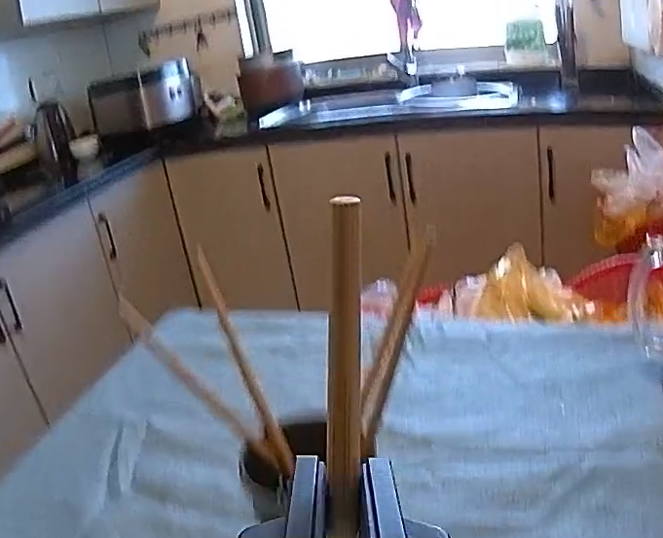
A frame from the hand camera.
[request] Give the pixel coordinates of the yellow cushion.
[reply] I can't tell, because I don't see any yellow cushion.
[request] Which is nearer to the camera, would you say: the blue cloth seen at column 538, row 476 or the spot at column 176, row 6?
[reply] It's the blue cloth seen at column 538, row 476.
